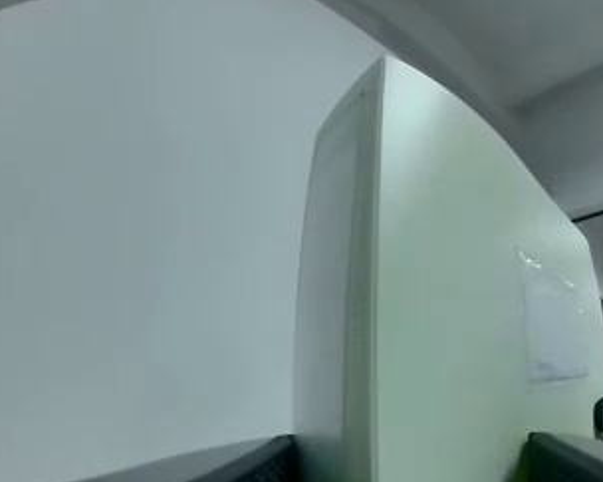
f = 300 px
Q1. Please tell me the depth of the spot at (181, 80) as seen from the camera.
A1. 671 mm.

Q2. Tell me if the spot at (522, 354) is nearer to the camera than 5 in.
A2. Yes.

